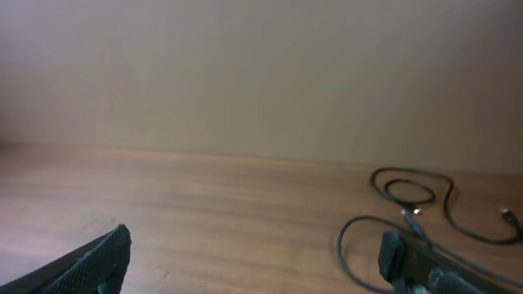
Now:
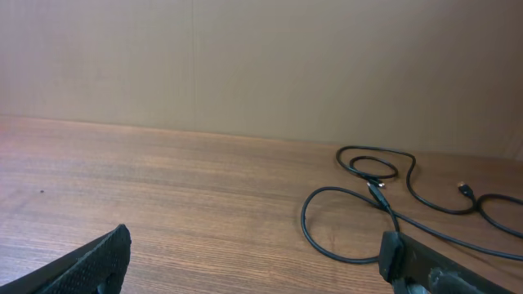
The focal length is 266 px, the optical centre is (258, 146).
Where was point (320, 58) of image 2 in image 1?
[351, 86]
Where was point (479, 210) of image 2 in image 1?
[522, 239]
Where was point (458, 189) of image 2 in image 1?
[501, 215]
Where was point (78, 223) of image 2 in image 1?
[142, 249]
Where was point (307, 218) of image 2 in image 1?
[343, 247]
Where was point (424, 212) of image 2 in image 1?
[462, 242]
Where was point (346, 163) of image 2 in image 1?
[381, 187]
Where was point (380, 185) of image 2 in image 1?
[415, 212]
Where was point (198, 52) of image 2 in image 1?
[236, 86]
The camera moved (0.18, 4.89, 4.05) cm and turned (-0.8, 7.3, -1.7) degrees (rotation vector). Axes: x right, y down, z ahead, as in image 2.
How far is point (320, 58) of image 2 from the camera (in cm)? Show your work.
In image 1: (351, 86)
Lens distortion: small
Corrected for the turn = (351, 86) rotated by (0.8, -7.3, 1.7) degrees = (316, 86)
Parallax in y = 86 - 58 = 28 px
Pixels from centre = 86 - 146 = -60 px
Depth = (focal length × move down - pixels from centre × move ahead) / parallax = (266 × 4.89 - (-60) × 4.05) / 28 = (1300.74 - (-243)) / 28 = 1543.74 / 28 = 55.1 cm
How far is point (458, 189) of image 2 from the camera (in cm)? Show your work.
In image 1: (501, 215)
Lens distortion: small
Corrected for the turn = (501, 215) rotated by (0.8, -7.3, 1.7) degrees = (443, 211)
Parallax in y = 211 - 189 = 22 px
Pixels from centre = 211 - 146 = 65 px
Depth = (focal length × move down - pixels from centre × move ahead) / parallax = (266 × 4.89 - 65 × 4.05) / 22 = (1300.74 - 263.25) / 22 = 1037.49 / 22 = 47.2 cm
